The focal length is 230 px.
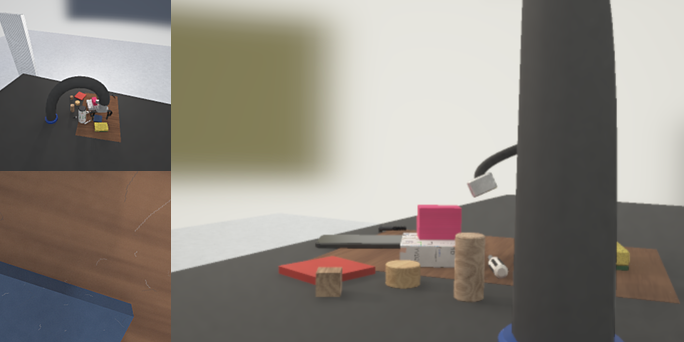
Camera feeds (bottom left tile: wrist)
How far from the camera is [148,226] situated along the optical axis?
8.7 cm

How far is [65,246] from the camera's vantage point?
0.301 feet

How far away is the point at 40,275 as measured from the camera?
0.315 ft

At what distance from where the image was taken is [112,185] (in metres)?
0.083

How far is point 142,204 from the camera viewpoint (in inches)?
3.32

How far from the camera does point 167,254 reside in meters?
0.090

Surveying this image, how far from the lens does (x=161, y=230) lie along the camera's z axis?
87 mm
